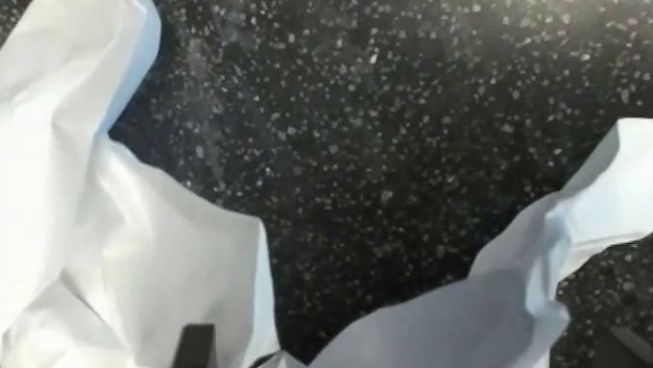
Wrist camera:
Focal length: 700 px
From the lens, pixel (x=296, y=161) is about 23 cm away.
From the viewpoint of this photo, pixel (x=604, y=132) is 22 cm away.
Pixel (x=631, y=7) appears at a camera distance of 21 cm.
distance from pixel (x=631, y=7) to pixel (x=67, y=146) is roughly 16 cm
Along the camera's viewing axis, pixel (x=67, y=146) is 19 cm out.
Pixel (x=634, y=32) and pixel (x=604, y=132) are 3 cm apart.
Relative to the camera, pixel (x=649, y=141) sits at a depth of 21 cm.
